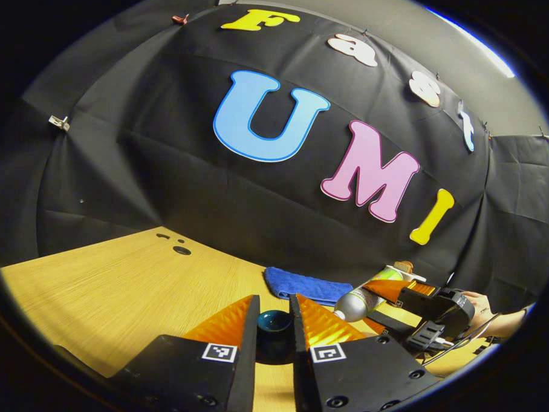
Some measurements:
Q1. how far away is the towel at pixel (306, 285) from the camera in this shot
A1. 53.2 cm

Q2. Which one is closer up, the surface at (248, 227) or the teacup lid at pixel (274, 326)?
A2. the teacup lid at pixel (274, 326)

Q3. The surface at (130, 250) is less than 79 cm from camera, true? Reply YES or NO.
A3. YES

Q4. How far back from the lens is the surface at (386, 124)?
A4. 61.5 cm

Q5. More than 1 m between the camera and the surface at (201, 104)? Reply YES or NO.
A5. NO

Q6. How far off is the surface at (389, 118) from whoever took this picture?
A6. 61.1 cm

